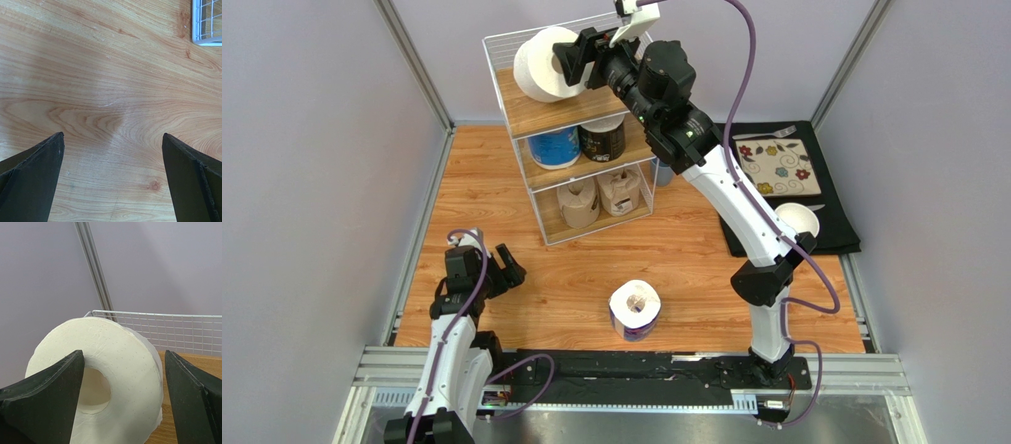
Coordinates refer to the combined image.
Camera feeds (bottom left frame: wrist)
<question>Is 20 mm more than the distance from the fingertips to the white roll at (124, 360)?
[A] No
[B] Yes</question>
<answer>B</answer>
